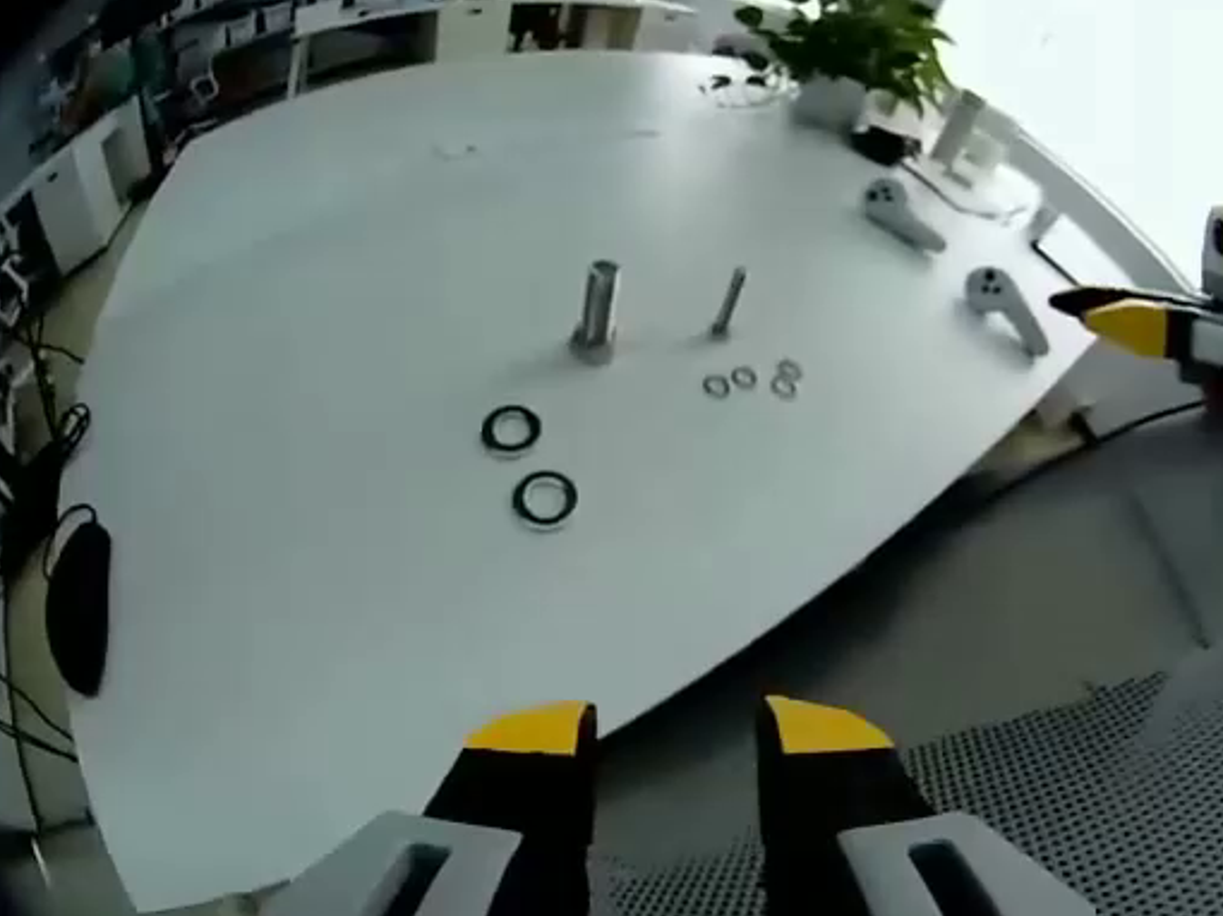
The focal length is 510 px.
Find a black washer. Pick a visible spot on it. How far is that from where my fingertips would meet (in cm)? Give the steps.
Where the fingertips would meet: pixel (659, 676), depth ≈ 12.4 cm
Black washer: pixel (557, 480), depth ≈ 27.6 cm
Ahead = object depth - fingertip depth = 27.6 - 12.4 = 15.2 cm
Right of the fingertips ≈ -5.9 cm
Down from the fingertips ≈ -5.0 cm
Total distance = √(ahead² + right² + down²) = √(15.2² + (-5.9)² + (-5.0)²) = 17.1 cm
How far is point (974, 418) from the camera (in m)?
0.391
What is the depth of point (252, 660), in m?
0.184
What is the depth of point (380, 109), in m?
0.536
